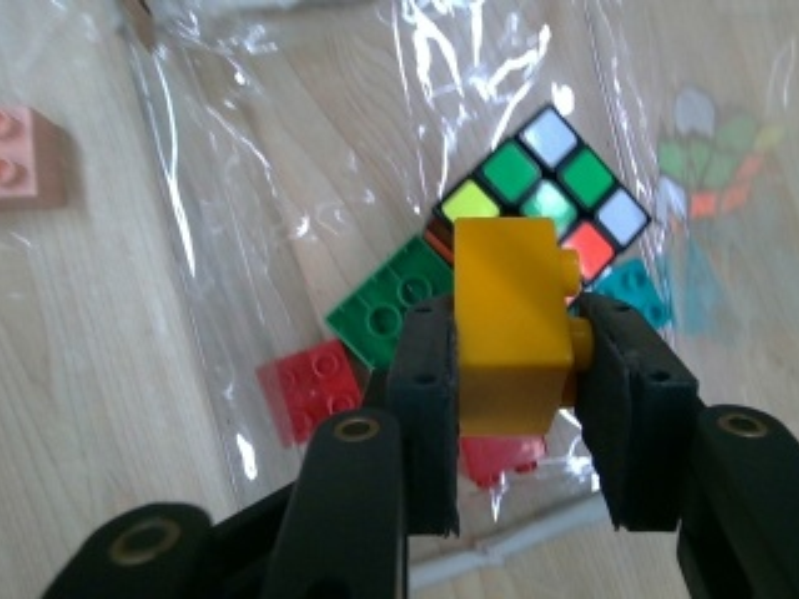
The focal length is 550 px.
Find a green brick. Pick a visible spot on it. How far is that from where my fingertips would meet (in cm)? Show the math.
Where the fingertips would meet: pixel (516, 331), depth ~ 11.2 cm
Green brick: pixel (410, 280), depth ~ 20.7 cm
Ahead = object depth - fingertip depth = 20.7 - 11.2 = 9.5 cm
Right of the fingertips ~ -3.3 cm
Down from the fingertips ~ -1.4 cm
Total distance = sqrt(ahead**2 + right**2 + down**2) = sqrt(9.5**2 + (-3.3)**2 + (-1.4)**2) = 10.2 cm
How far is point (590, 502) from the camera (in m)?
0.24
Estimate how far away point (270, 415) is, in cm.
21.3
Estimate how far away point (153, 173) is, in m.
0.21
